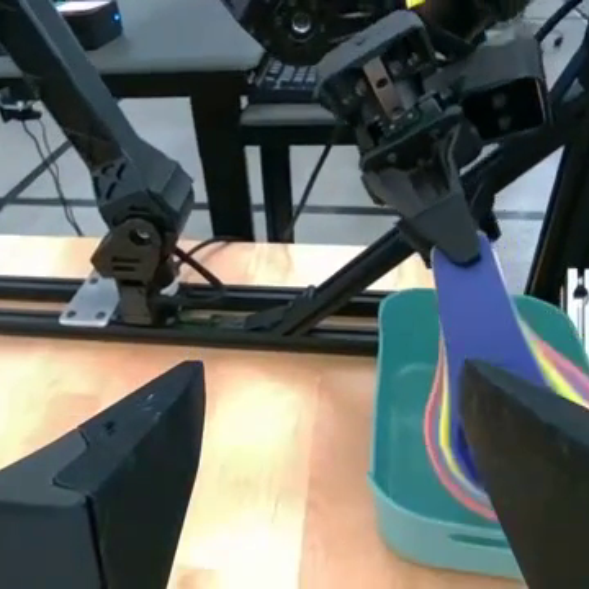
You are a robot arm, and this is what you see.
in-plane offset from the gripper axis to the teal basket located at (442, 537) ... Right 7.7 cm, then down 17.0 cm.
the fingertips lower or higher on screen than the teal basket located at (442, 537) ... Higher.
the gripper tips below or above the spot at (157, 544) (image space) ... Above.
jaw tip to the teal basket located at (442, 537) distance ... 23.0 cm.
